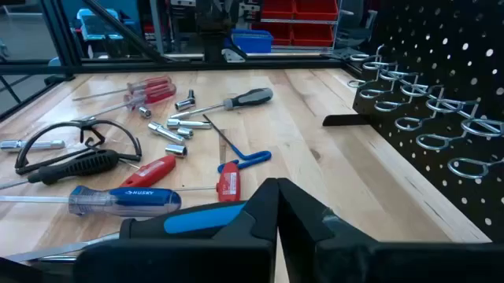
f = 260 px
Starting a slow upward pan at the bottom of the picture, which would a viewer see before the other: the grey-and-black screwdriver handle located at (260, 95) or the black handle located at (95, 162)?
the black handle

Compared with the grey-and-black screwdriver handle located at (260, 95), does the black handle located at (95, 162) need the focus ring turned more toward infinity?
no

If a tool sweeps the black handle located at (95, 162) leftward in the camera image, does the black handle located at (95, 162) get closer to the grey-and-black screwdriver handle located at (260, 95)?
no

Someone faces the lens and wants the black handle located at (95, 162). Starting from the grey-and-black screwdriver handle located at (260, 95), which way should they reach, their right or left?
right

